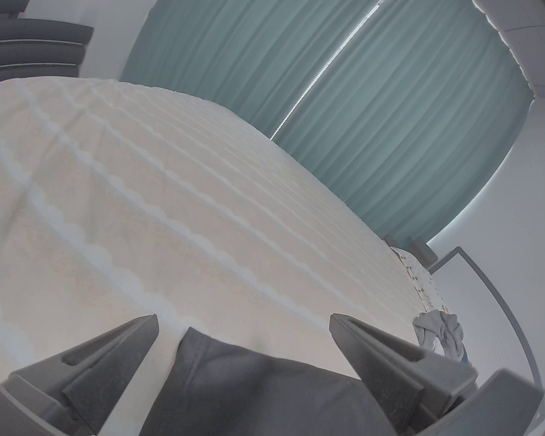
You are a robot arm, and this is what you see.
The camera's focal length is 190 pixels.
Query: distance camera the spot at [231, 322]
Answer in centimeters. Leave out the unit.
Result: 13.8
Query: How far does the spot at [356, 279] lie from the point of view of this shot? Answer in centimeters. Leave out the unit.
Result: 39.5
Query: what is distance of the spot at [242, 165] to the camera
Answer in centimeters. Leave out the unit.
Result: 42.5
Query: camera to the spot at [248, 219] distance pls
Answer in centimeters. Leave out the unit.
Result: 26.9
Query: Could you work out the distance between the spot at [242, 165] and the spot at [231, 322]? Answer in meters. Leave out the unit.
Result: 0.356
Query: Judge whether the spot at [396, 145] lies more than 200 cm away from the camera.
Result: No.
